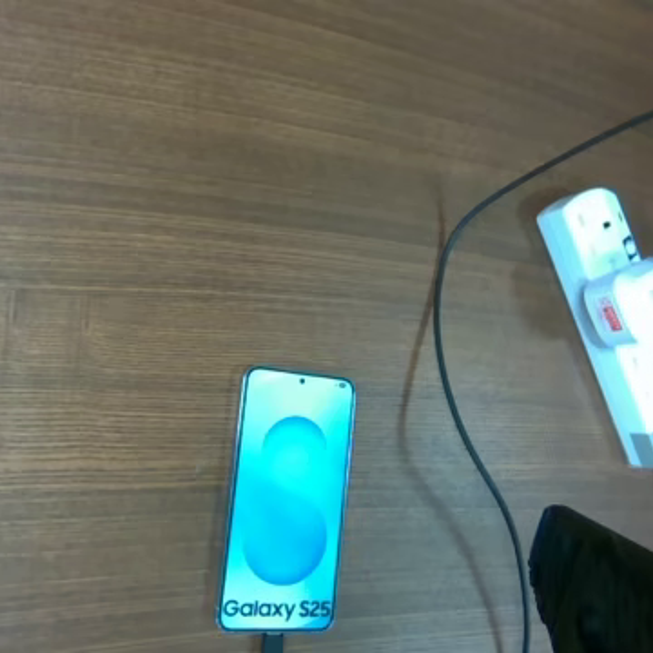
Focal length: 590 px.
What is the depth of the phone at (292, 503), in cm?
35.5
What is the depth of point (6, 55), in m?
0.32
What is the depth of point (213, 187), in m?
0.35
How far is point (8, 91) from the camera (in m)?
0.32
